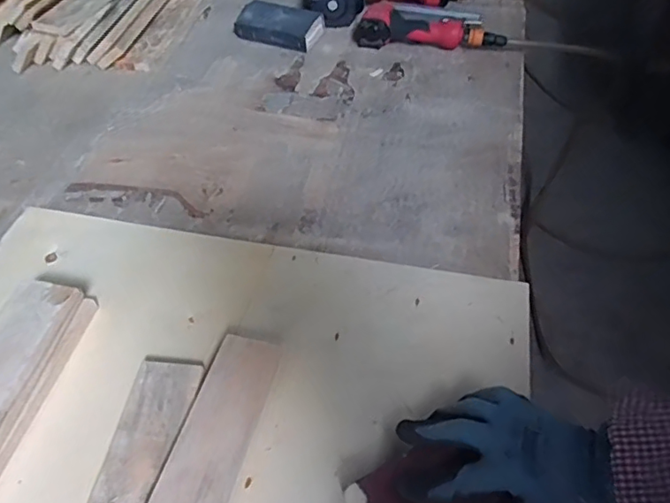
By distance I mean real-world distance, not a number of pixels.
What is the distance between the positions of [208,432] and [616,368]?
1.194 metres

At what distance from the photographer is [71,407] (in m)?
0.511

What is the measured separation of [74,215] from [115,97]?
0.259 meters

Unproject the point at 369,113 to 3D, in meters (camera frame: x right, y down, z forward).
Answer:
(0.053, -0.206, 0.812)

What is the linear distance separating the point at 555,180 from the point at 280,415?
52.23 inches

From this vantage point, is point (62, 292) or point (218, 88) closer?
point (62, 292)

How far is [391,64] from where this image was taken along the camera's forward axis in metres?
0.892

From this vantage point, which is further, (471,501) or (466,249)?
(466,249)

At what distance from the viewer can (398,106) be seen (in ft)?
2.683

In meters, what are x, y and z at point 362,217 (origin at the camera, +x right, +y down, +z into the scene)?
(0.035, -0.043, 0.680)

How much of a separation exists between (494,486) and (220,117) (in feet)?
2.095

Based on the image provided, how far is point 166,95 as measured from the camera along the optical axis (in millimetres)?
856

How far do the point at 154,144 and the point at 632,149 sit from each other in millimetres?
1451

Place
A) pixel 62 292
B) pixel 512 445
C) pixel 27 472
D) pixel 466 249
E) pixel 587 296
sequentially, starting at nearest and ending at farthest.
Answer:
1. pixel 512 445
2. pixel 27 472
3. pixel 62 292
4. pixel 466 249
5. pixel 587 296

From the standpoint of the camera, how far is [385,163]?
2.446 ft

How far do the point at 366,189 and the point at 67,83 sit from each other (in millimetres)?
531

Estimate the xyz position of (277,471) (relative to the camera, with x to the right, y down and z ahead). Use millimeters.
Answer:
(-50, 191, 464)

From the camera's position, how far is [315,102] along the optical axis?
837 mm

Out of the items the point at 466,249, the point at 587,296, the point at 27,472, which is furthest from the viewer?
the point at 587,296

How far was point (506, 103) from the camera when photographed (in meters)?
0.802

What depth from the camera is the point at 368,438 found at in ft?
1.579

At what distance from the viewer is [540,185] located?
1533mm

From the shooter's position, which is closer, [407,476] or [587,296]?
[407,476]
